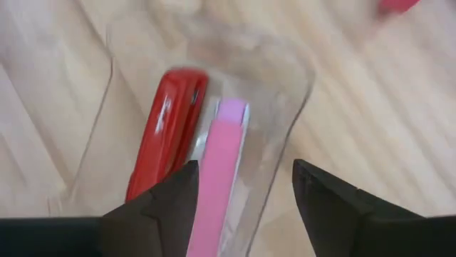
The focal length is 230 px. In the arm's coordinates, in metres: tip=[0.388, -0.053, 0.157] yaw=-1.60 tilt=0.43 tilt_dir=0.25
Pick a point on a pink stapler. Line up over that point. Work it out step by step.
Pink stapler: at (219, 163)
Where the gripper would land: (252, 153)
Offset right in the picture ≈ -0.028 m
Offset up in the picture ≈ -0.006 m
Picture right, in the arm's axes = (cos(yaw), sin(yaw)) = (cos(-1.60), sin(-1.60)) = (-0.029, -1.000)
Picture up, in the arm's axes = (-sin(yaw), cos(yaw)) = (1.000, -0.029)
Move = offset right × picture right + offset up × picture up = -0.028 × (-0.029, -1.000) + (-0.006) × (1.000, -0.029) = (-0.005, 0.028) m
Target = tip + move = (0.388, -0.053) + (-0.005, 0.028) = (0.383, -0.025) m
Length of the move = √((-0.005)² + 0.028²) = 0.028 m
Lined up already (within 0.02 m)? 0.028 ≥ 0.02, so no
